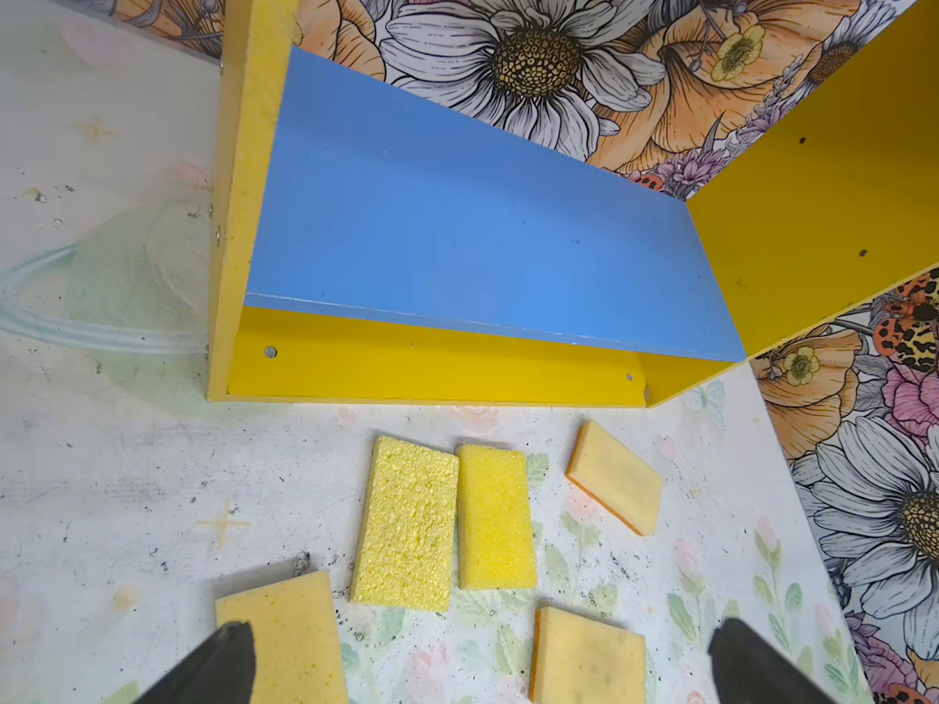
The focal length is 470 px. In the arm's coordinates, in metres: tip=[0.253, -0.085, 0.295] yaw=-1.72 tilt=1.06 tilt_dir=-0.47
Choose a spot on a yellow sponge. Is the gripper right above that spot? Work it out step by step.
Yellow sponge: pixel (402, 574)
Going straight down, the gripper lands at: (274, 662)
Offset right in the picture ~ 0.082 m
Offset up in the picture ~ 0.055 m
Picture right, in the arm's axes = (cos(yaw), sin(yaw)) = (cos(-1.72), sin(-1.72)) = (-0.149, -0.989)
Picture up, in the arm's axes = (-sin(yaw), cos(yaw)) = (0.989, -0.149)
Move = offset right * picture right + offset up * picture up = 0.082 * (-0.149, -0.989) + 0.055 * (0.989, -0.149) = (0.042, -0.089) m
New position = tip + move = (0.253, -0.085) + (0.042, -0.089) = (0.295, -0.174) m
Distance to move = sqrt(0.042**2 + (-0.089)**2) = 0.098 m
Lined up (within 0.02 m)? 0.098 >= 0.02, so no
